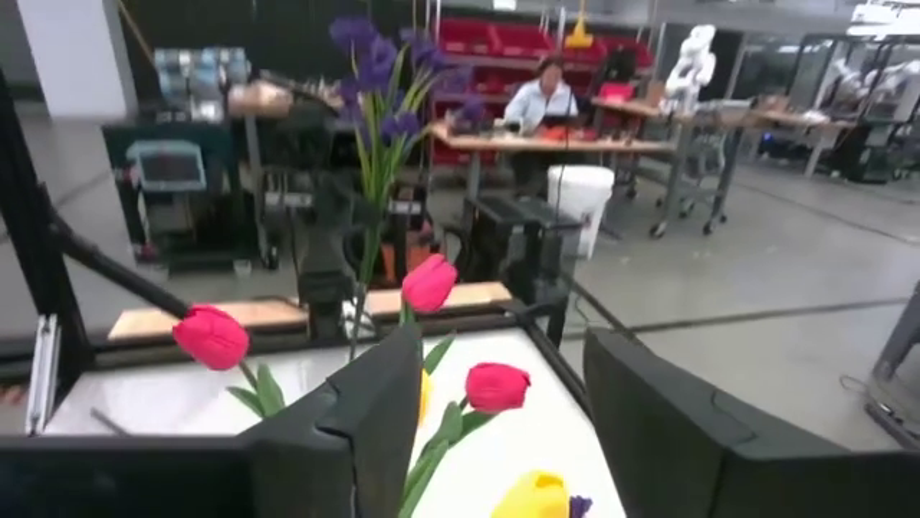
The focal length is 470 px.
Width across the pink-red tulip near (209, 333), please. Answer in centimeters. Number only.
4.5
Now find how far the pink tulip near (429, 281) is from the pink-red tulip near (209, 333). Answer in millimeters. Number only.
156
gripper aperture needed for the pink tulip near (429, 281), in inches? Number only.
1.8
